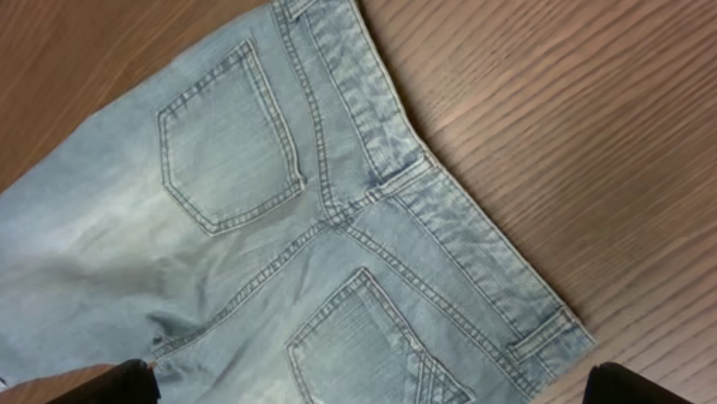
> How far away from the viewer does the point at x=136, y=349 sit, in cm? Reply in plain English.
44.3 cm, roughly.
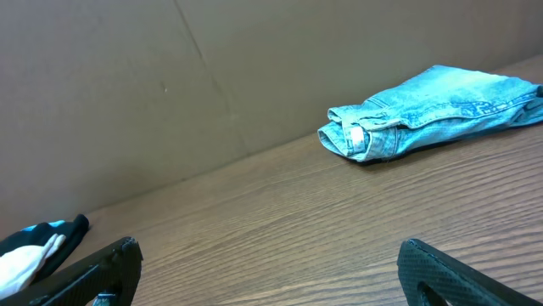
> How far away from the viewer does the point at x=344, y=284 sit, in cm? Reply in plain English.
28.1 cm, roughly.
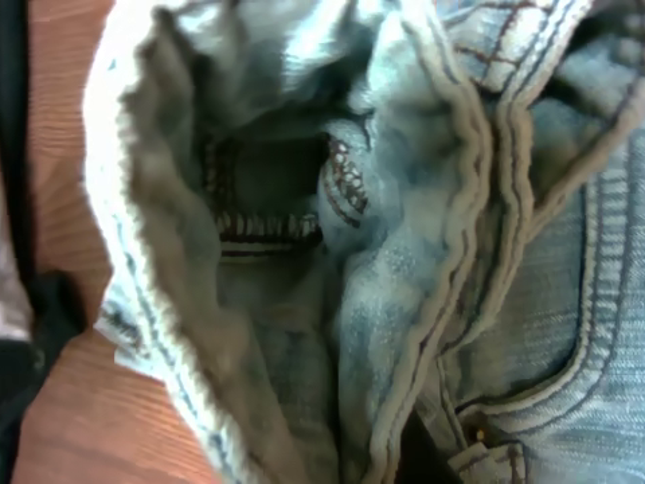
> How far away from the viewer does the point at x=161, y=438 sit, in cm? Reply in plain English.
27.2 cm, roughly.
